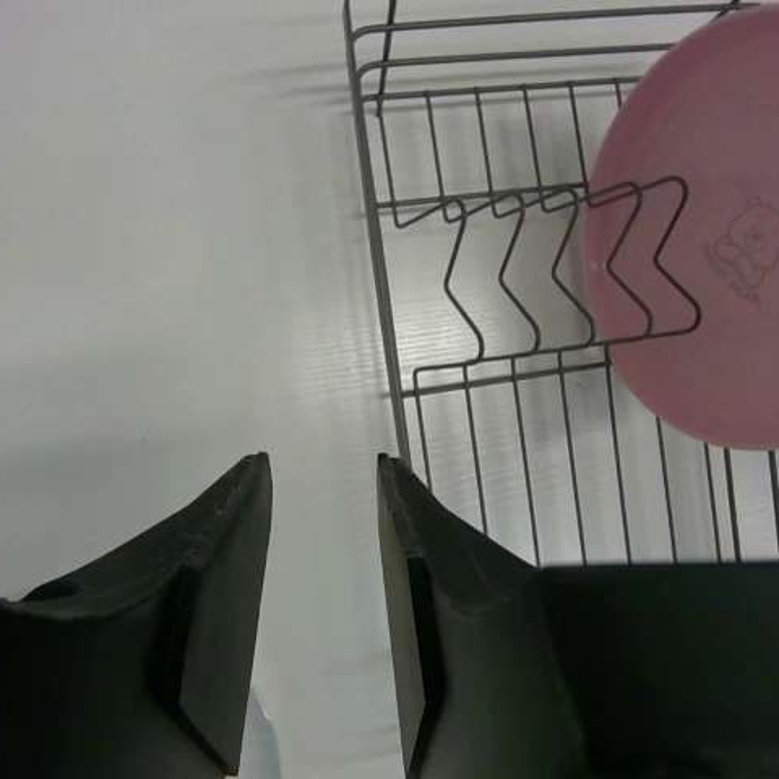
Q1. Tell me the gap between the fingertips and the dish rack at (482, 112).
A1. 317 millimeters.

Q2. The pink plate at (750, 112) - right of the hand or not?
A2. Yes.

Q3. Looking down the gripper's axis, how far ahead of the tips is the pink plate?
A3. 198 millimeters.

